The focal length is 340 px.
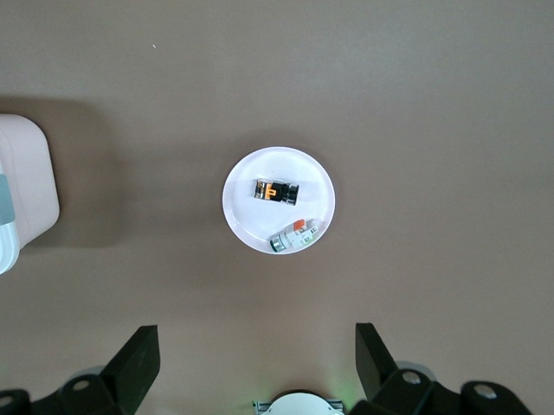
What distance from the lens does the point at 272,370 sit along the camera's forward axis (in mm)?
678

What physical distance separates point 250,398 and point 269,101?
23.53 inches

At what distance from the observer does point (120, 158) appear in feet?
1.815

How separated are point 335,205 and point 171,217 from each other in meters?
0.283

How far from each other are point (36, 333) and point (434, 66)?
874 mm

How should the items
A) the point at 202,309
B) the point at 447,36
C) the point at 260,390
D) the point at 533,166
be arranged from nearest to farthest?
the point at 447,36
the point at 533,166
the point at 202,309
the point at 260,390

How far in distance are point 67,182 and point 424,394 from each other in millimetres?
628

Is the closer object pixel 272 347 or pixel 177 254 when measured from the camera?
pixel 177 254

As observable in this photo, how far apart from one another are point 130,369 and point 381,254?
0.526 metres

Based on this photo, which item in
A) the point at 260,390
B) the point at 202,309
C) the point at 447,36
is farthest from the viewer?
the point at 260,390

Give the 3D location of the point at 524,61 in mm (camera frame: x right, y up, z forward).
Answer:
(361, 217, 488)

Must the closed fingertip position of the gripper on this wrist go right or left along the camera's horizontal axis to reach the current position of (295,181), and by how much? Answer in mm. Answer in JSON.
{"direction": "right", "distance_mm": 38}

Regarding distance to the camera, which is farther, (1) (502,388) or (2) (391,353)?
(2) (391,353)

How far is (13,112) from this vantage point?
53.5 cm

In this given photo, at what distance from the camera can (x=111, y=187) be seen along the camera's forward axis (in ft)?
1.867

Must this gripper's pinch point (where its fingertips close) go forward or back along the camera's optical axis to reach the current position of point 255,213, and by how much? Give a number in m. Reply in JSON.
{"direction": "forward", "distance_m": 0.408}

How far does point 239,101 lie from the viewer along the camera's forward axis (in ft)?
1.705

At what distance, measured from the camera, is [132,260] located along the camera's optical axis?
2.004ft

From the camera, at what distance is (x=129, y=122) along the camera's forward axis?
535 mm

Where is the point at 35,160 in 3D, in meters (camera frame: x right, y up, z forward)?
(-0.372, 0.074, 0.506)

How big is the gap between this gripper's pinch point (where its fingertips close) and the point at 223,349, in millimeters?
557

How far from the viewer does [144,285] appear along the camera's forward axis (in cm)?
62.6

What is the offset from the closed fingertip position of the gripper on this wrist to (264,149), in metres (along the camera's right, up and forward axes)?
(-0.012, 0.154, 0.363)

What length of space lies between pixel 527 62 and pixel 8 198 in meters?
0.744

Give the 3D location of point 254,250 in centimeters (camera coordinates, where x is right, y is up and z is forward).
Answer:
(-4.2, -7.4, 59.7)

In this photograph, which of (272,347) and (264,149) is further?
(272,347)

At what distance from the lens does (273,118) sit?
526mm
